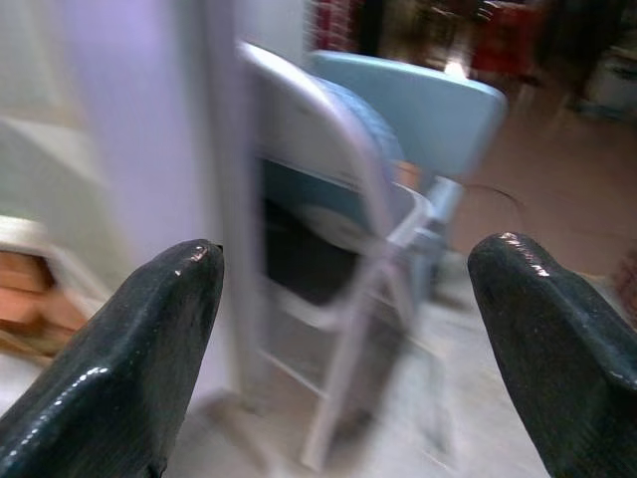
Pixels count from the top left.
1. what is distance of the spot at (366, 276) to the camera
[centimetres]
Approx. 52.8cm.
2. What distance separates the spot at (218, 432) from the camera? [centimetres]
Approx. 83.2cm.
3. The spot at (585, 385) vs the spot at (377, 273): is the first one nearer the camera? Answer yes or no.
Yes.
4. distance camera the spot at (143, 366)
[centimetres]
Approx. 6.1cm.
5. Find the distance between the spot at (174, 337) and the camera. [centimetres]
Approx. 7.2cm.
